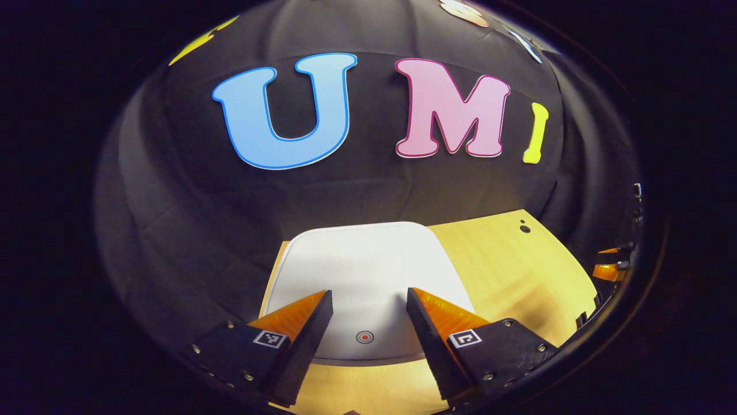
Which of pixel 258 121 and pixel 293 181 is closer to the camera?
pixel 258 121

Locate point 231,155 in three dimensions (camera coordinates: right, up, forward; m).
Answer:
(-0.357, 0.167, 0.364)

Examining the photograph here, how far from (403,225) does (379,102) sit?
0.32 metres

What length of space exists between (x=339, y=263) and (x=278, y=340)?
0.17 m

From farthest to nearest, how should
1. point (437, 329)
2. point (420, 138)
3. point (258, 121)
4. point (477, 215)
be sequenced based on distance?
point (477, 215), point (420, 138), point (258, 121), point (437, 329)

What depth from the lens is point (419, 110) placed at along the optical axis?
37.6 cm

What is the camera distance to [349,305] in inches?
6.86

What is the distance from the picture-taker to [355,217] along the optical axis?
0.61 metres

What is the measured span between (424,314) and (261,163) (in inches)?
18.90

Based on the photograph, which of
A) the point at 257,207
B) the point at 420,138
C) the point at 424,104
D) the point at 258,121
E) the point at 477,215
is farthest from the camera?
the point at 477,215

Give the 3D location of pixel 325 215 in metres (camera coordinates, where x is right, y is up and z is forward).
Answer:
(-0.138, -0.016, 0.583)

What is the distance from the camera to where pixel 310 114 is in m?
0.34

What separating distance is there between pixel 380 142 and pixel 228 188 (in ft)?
1.53

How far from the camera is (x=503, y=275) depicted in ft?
1.52

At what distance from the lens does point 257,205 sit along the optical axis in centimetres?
50.2

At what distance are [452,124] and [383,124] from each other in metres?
0.19

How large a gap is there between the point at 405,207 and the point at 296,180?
36.1cm

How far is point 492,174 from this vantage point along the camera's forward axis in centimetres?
54.8

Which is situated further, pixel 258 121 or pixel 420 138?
pixel 420 138

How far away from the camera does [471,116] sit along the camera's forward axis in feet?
1.27

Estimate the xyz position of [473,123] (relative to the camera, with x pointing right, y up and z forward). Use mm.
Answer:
(293, 281, 401)

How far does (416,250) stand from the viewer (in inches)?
9.32

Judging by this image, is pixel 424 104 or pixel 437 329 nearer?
pixel 437 329
